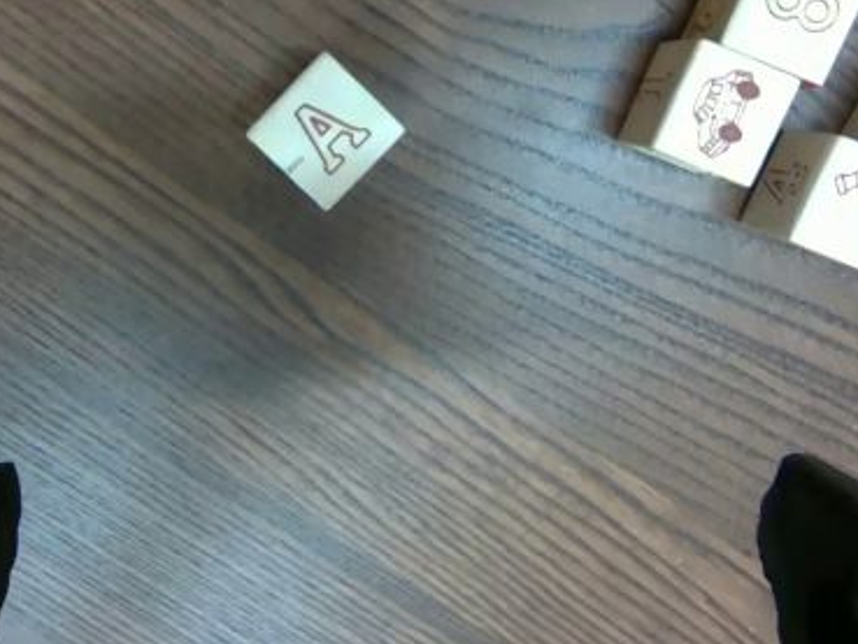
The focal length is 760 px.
Please work out how wide the cream cube at pixel x=712, y=103 is. Tell me briefly.
I'd say 4 cm.
How far is the cream cube at pixel x=712, y=103 from where the picture was taken? Tell me briefly.
19 cm or so.
